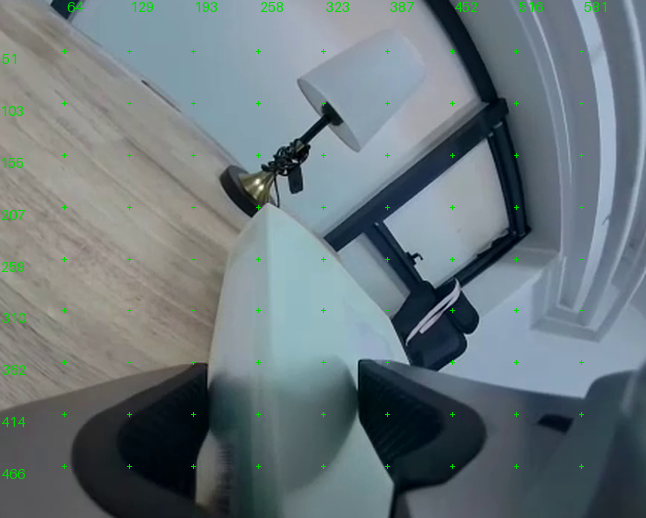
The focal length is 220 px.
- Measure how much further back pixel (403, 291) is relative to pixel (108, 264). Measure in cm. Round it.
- Close to 131 centimetres.
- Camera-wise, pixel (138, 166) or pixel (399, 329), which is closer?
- Pixel (138, 166) is closer.
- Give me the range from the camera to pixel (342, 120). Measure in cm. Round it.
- Roughly 29 centimetres.
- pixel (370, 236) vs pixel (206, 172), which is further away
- Pixel (370, 236) is farther.
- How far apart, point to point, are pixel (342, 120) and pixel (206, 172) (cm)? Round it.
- Somewhere around 23 centimetres.
